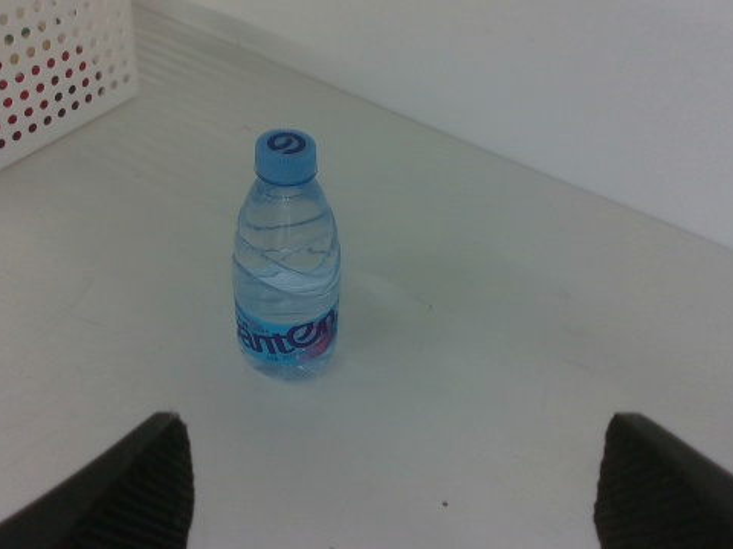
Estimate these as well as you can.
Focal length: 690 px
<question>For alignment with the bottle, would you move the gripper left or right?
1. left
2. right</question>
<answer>1</answer>
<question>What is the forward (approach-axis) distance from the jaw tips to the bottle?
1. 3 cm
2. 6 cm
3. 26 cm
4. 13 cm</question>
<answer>3</answer>
